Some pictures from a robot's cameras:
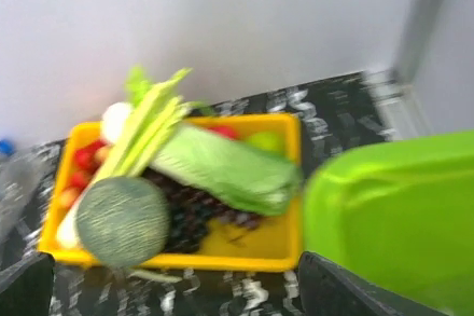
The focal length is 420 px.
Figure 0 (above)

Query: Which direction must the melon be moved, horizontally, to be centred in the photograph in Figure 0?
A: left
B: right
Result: B
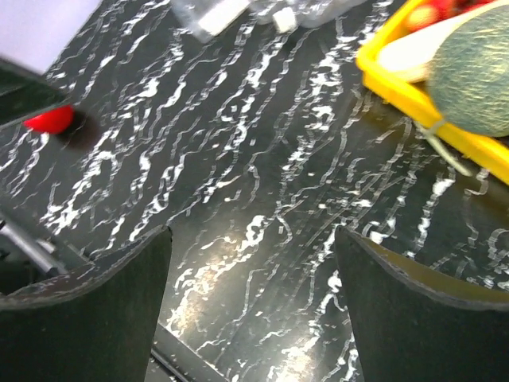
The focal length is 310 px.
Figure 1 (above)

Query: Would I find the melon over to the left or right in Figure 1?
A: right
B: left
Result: A
